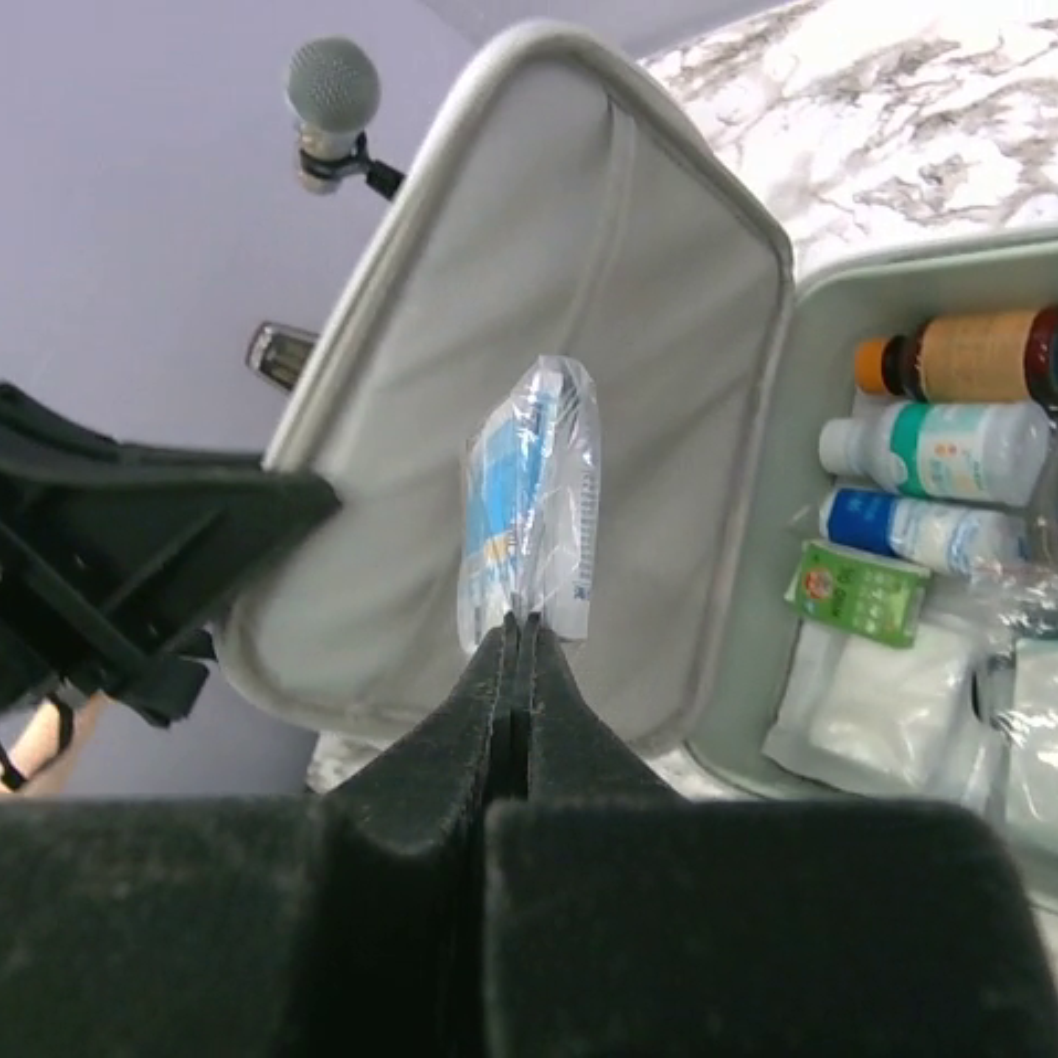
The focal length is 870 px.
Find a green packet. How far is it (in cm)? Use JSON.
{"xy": [855, 593], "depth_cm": 40.6}
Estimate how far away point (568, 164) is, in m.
0.28
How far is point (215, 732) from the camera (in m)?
0.79
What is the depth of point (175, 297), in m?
0.70
